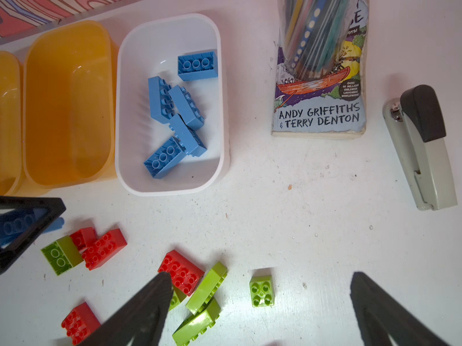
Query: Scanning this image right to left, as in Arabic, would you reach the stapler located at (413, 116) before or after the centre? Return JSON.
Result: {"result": "before"}
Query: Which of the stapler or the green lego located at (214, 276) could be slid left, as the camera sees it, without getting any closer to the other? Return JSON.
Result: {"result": "the green lego"}
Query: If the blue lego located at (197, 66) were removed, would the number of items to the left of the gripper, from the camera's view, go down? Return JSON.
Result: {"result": "yes"}
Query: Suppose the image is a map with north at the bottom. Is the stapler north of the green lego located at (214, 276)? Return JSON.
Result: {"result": "no"}
